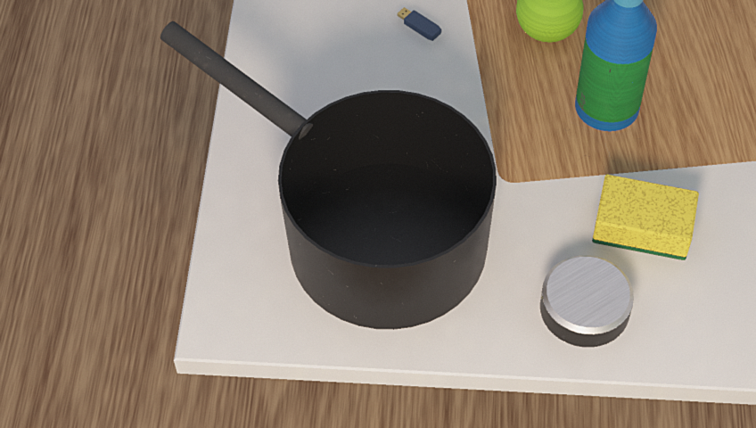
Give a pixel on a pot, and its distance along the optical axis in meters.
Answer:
(374, 197), 1.435 meters

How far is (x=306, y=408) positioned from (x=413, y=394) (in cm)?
15.2

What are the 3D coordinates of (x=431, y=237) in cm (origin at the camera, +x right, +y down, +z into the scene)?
(5.3, 2.3, 140.8)

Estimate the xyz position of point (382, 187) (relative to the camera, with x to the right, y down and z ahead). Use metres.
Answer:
(0.004, -0.026, 1.442)

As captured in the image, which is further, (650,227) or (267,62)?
(267,62)

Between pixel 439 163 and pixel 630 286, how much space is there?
0.231 m

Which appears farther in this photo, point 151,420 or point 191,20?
point 191,20

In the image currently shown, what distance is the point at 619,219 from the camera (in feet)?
4.515

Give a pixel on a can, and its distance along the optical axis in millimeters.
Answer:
[586, 301], 1329 millimeters

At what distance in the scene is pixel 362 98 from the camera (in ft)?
4.498

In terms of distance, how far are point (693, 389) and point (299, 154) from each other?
1.399ft

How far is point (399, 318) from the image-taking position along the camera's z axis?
1338 millimetres

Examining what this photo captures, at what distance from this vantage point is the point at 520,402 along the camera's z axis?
2.018 m

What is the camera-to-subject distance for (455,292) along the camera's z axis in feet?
4.397

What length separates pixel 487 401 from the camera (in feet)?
6.625

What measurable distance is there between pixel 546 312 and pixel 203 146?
105.5 centimetres

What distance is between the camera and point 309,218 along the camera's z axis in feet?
4.667

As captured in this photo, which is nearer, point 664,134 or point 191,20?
point 664,134

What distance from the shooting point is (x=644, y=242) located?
138.3 cm
